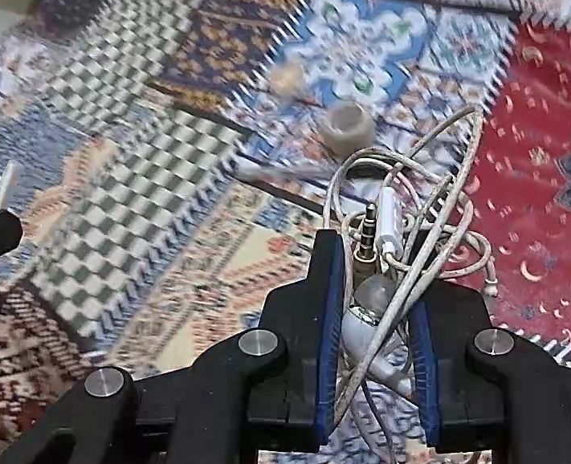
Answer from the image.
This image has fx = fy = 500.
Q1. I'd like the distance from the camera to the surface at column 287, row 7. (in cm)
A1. 44.9 centimeters

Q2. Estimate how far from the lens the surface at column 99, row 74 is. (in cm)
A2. 51.7 centimeters

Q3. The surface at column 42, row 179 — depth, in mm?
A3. 449 millimeters

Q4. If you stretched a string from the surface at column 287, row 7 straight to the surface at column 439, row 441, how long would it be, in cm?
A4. 45.4 centimeters

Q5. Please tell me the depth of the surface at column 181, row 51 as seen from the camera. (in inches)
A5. 19.3 inches

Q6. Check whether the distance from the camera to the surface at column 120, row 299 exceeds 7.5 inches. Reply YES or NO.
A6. YES

